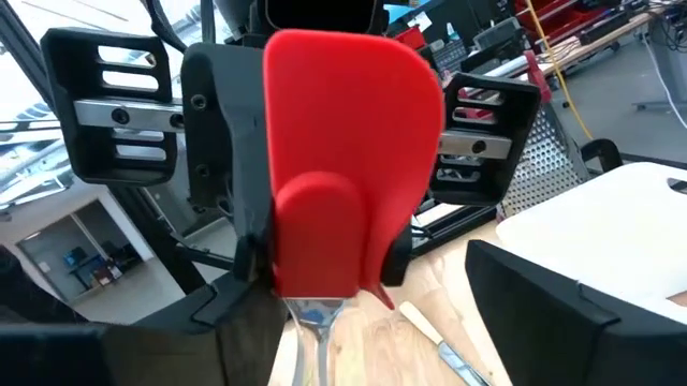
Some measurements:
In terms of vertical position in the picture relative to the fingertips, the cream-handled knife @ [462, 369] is further down.
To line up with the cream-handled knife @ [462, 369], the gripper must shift right.
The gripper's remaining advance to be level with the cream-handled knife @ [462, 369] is 19.7cm.
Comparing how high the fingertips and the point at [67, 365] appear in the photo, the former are higher.
